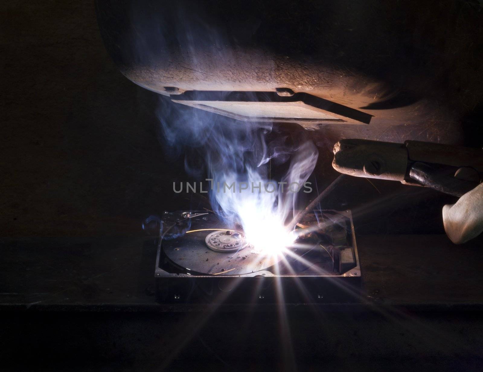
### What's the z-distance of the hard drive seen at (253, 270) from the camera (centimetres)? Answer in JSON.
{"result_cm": 48}

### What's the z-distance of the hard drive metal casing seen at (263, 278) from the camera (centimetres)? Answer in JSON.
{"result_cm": 47}

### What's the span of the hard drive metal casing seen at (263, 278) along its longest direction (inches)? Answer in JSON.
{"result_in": 6}

